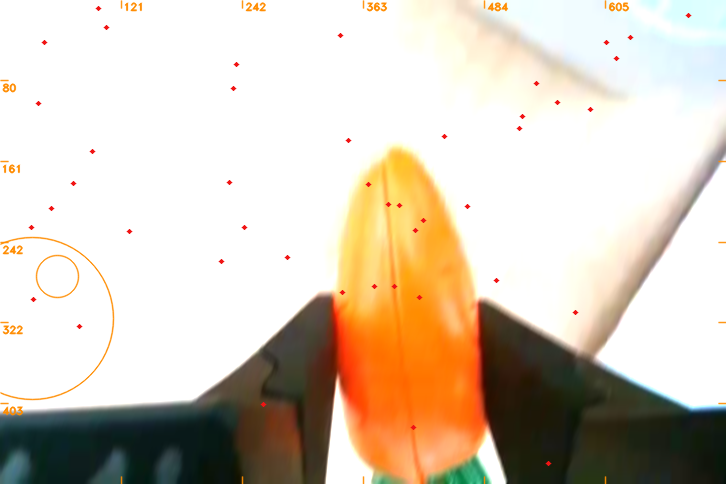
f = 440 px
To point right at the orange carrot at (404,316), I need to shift 0.004 metres left and 0.010 metres up.
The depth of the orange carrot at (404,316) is 0.092 metres.
